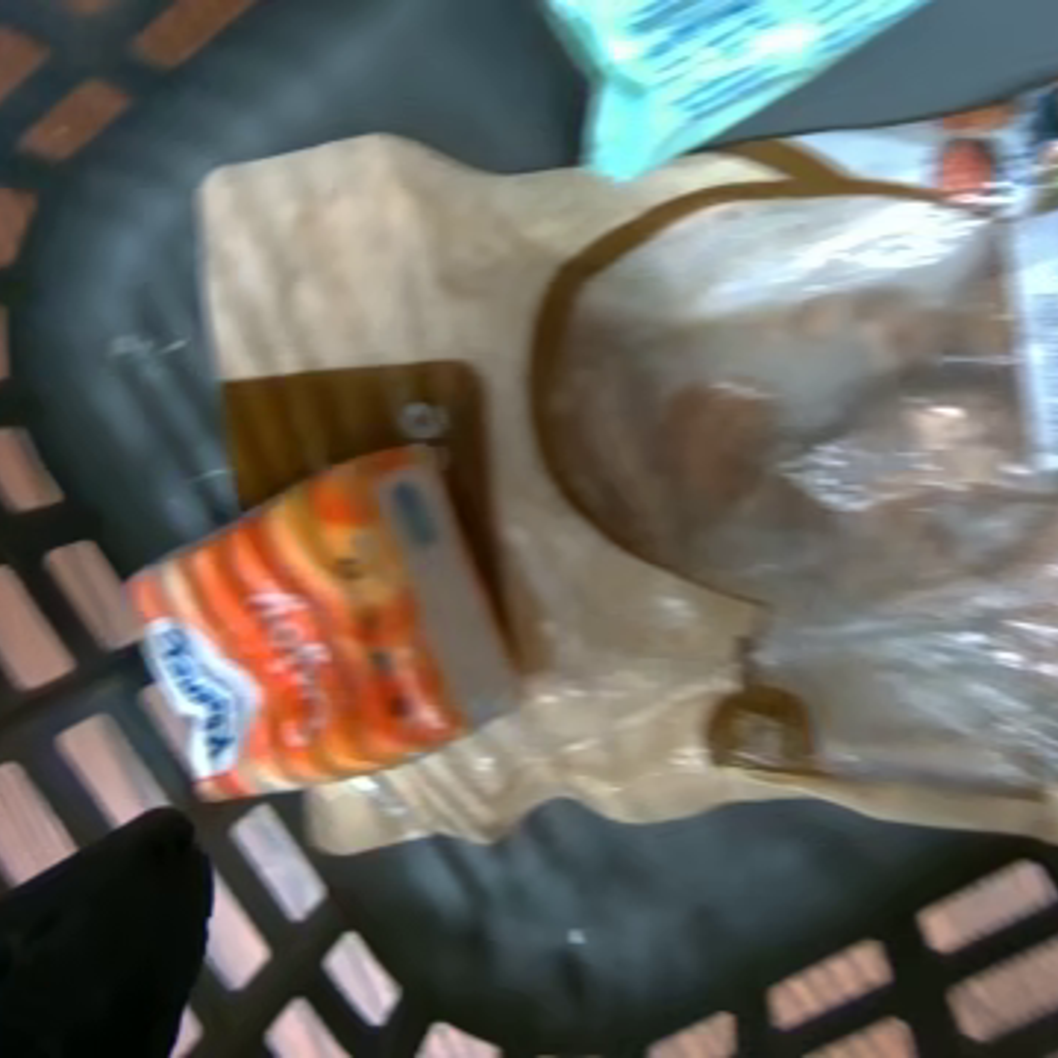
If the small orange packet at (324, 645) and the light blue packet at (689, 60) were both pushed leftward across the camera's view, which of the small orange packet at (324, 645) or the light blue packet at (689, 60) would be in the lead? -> the small orange packet
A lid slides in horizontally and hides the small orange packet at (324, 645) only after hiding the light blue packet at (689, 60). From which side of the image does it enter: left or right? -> right
